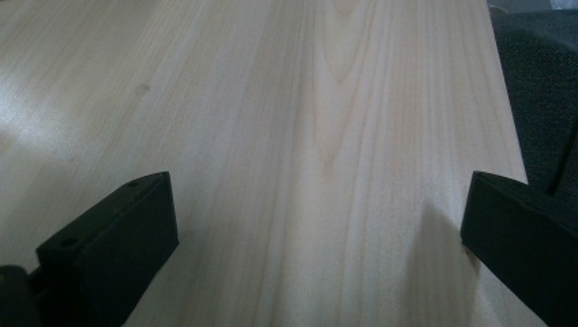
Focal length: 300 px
The range from the camera to the spot at (191, 301) is 3.5 inches.
From where the picture was taken, the spot at (480, 296) is about 3.5 inches away.
Measured from the camera, the spot at (367, 292) is 3.5 inches away.
Between the spot at (480, 296) and the spot at (372, 138), the distance is 2.4 inches.
Seen from the camera, the spot at (222, 93) lies at a depth of 4.9 inches.
The photo places the spot at (372, 138) at a depth of 4.5 inches.
From the lens, the spot at (216, 250) is about 3.7 inches away.
The distance from the spot at (367, 292) to the spot at (222, 93) is 3.6 inches.
